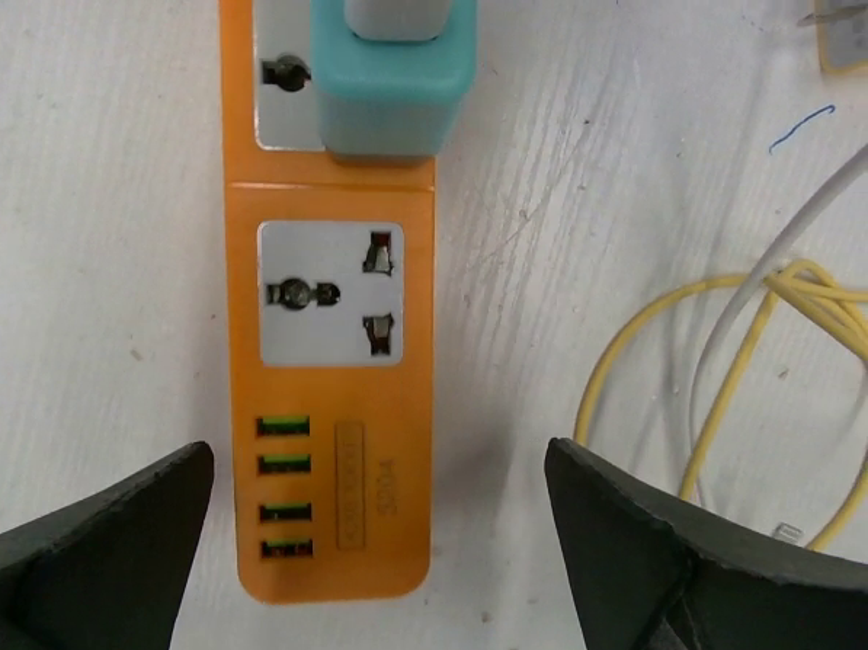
Q1. Please estimate how far the teal plug adapter at column 388, row 95 lies ahead of the gripper tips along its pointing axis.
1: 1.1 centimeters 2: 2.2 centimeters 3: 9.7 centimeters 4: 4.6 centimeters
A1. 1

Q2. I want to know the distance between the gripper fingertips and the orange socket strip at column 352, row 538. (Unit: cm)
A2. 2.4 centimeters

Q3. State the lateral offset of the teal plug adapter at column 388, row 95 with respect to the gripper tips. (Unit: cm)
A3. 0.5 centimeters to the right

